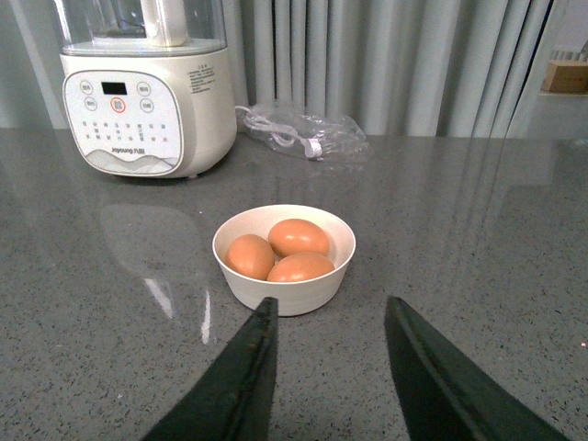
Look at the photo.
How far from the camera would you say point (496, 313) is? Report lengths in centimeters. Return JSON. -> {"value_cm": 29.9}
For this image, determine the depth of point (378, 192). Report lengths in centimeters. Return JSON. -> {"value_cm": 49.9}
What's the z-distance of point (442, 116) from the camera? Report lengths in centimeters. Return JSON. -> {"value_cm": 72.7}
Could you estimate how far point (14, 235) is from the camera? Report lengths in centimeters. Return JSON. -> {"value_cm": 40.3}
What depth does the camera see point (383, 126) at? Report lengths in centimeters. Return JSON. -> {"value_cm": 72.8}
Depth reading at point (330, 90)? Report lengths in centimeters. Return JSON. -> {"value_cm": 69.1}
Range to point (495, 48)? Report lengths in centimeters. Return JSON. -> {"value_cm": 63.5}
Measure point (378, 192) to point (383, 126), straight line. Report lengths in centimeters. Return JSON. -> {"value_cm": 28.3}
